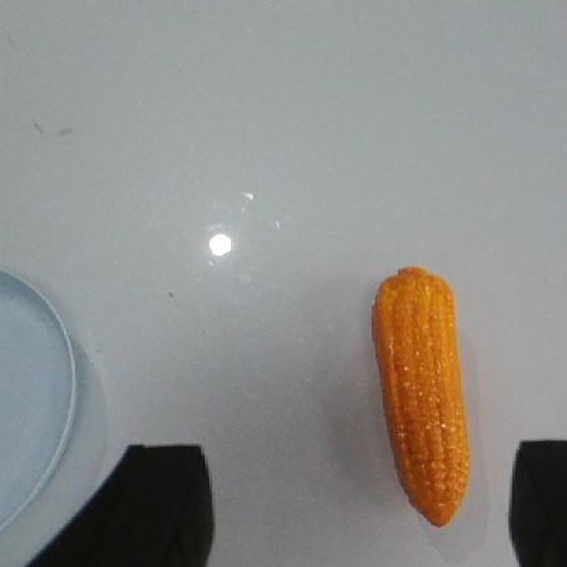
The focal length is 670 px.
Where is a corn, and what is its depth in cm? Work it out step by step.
Position in the image: (414, 313)
Edge pixels: (408, 268), (435, 524)
Apparent size = sqrt((435 - 408)^2 + (524 - 268)^2) = 257 px
True size: about 13.6 cm
Distance from the camera = focal length * true size / apparent size = 670 * 13.6 / 257 = 35.5 cm
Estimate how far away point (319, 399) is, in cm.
38.8
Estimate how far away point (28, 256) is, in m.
0.440
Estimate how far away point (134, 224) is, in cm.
44.4
